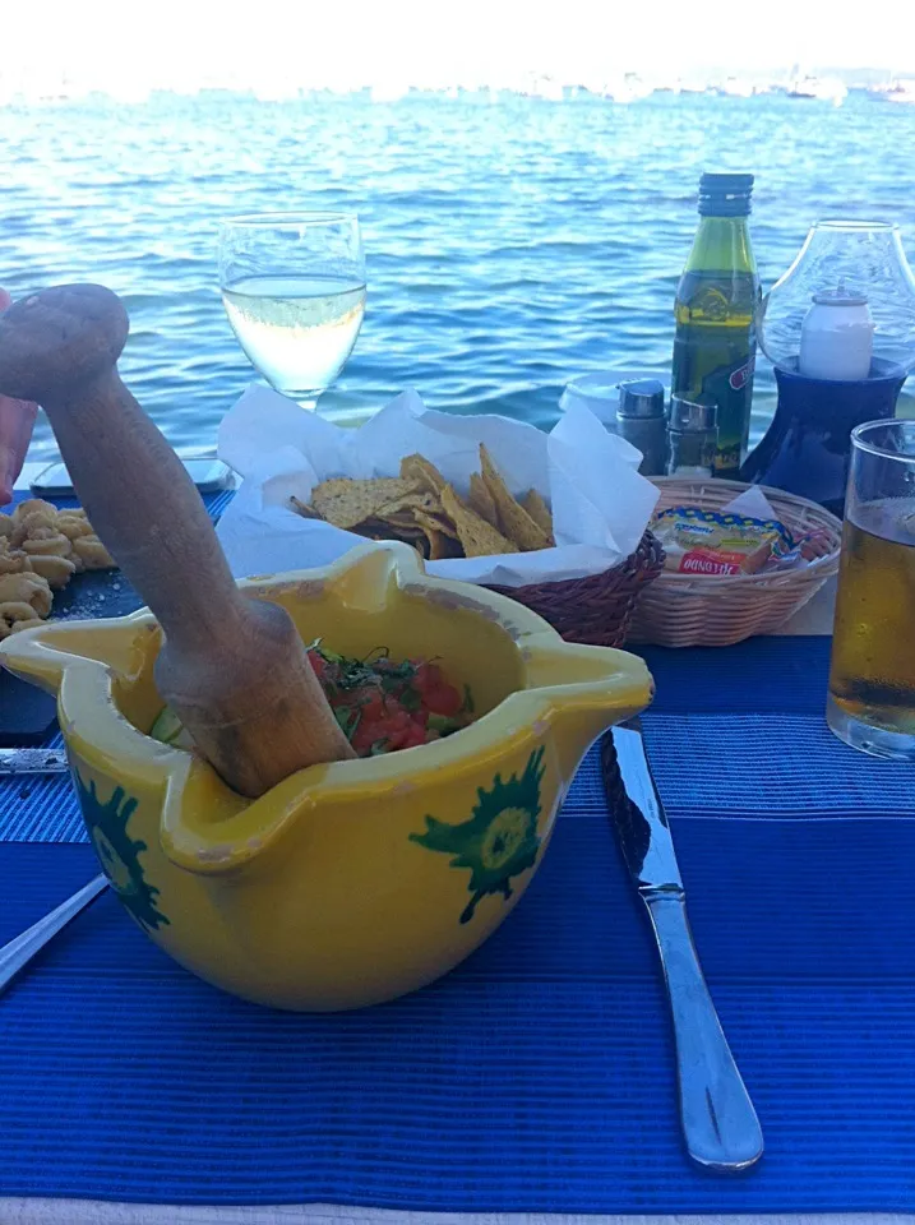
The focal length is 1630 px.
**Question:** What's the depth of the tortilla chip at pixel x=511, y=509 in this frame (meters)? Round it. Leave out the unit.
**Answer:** 0.87

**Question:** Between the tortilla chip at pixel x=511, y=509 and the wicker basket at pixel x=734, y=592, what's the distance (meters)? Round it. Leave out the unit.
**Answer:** 0.12

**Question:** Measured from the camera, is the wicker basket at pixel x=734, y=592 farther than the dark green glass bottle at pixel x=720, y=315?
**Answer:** no

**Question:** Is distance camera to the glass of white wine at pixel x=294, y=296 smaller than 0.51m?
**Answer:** no

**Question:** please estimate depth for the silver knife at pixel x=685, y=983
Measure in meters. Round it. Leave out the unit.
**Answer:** 0.63

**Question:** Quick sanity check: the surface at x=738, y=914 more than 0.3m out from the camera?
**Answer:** yes

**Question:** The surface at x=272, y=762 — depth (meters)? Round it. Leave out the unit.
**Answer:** 0.59

